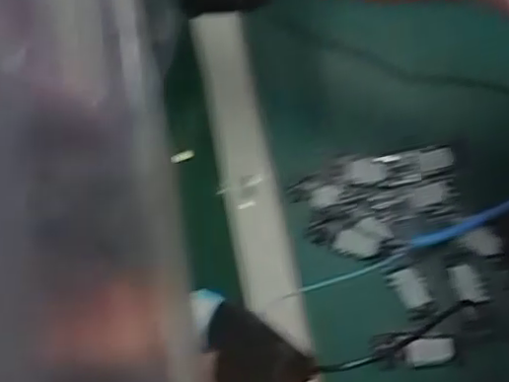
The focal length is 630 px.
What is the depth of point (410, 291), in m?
0.53
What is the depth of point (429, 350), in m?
0.50
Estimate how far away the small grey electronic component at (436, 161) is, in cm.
56.6
